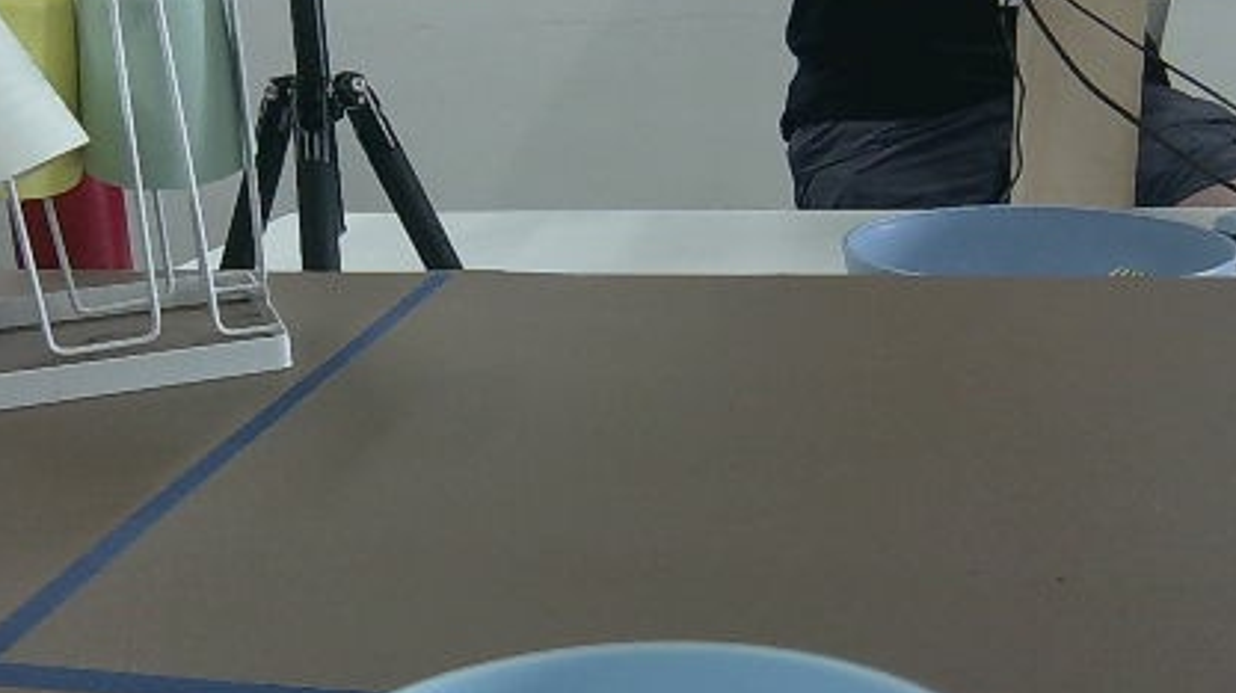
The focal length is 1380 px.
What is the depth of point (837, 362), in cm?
52.9
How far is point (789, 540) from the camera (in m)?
0.381
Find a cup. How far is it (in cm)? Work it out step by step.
Location: (155, 16)
Edges: (80, 76), (234, 71)
Size in pixels = √((234 − 80)² + (76 − 71)²) = 154 px
Physical size ≈ 6.1 cm
Depth = focal length × physical size / size in pixels = 1380 × 6.1 / 154 = 54.7 cm
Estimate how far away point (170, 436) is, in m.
0.487
